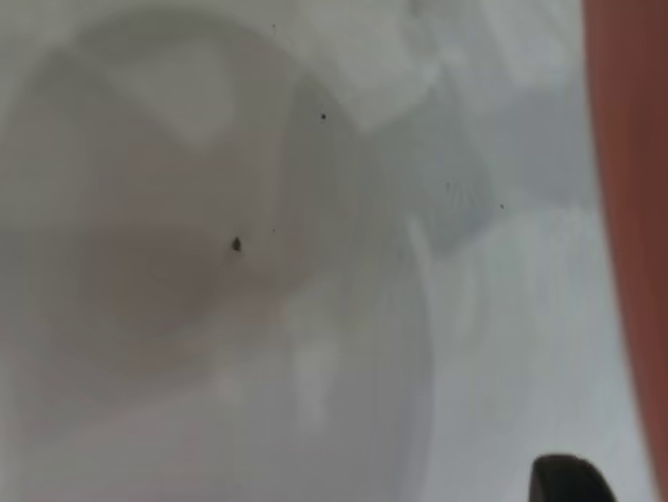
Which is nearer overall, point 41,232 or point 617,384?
point 41,232

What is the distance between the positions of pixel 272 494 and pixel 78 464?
7.3cm

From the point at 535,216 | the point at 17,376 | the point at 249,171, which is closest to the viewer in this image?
the point at 17,376

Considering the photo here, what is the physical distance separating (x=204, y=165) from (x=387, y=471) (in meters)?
0.130

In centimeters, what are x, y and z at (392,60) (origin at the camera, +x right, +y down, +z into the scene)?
(2.3, -7.6, 40.8)

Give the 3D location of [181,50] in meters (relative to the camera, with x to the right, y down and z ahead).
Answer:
(-0.048, -0.063, 0.322)

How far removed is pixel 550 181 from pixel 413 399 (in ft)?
0.530

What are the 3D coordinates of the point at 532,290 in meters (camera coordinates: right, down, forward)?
(0.091, 0.018, 0.462)

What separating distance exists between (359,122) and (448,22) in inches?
3.46

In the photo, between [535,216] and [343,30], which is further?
[535,216]

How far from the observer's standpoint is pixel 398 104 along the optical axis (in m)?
0.406

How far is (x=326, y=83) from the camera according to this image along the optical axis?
0.374 meters

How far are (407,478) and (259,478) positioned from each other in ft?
0.250

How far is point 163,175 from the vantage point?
30.7cm

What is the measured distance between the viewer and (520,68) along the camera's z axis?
48.6 centimetres

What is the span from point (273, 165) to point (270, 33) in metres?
0.048

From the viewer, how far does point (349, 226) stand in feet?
1.214

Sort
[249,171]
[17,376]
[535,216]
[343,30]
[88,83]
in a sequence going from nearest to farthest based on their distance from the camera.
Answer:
1. [17,376]
2. [88,83]
3. [249,171]
4. [343,30]
5. [535,216]

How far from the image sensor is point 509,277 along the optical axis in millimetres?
449

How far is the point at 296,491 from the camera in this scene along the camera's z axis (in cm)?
32.5

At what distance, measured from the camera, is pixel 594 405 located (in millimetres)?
489

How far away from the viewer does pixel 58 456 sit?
263 millimetres

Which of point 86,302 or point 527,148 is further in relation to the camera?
point 527,148
